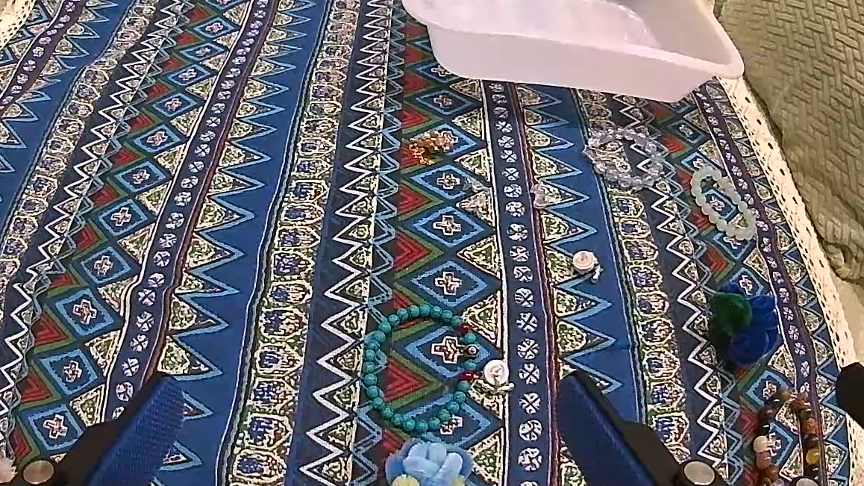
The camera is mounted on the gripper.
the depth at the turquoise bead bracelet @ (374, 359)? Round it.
9 inches

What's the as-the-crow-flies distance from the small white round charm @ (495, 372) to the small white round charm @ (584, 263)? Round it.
3 inches

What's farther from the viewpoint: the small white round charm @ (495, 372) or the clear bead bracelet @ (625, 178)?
the clear bead bracelet

